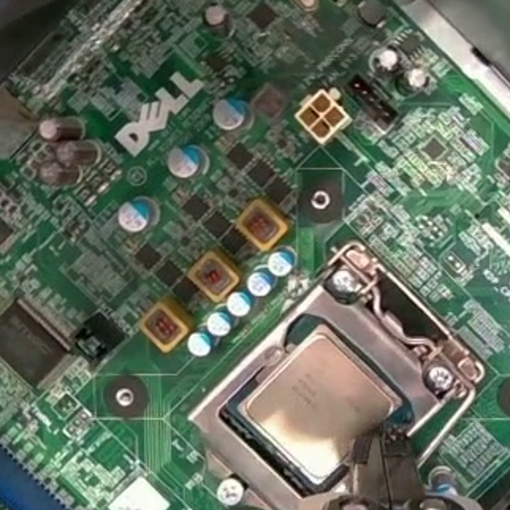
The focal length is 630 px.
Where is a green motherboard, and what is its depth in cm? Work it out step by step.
Position in the image: (411, 168)
Endpoints: (47, 493), (467, 77)
Size in the image = sqrt((467 - 47)^2 + (493 - 77)^2) = 591 px
Real size: about 16.1 cm
Distance from the camera = focal length * real size / size in the image = 630 * 16.1 / 591 = 17.2 cm
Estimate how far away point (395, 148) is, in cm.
16.5
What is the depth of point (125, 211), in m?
0.159
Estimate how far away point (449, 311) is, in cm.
16.8
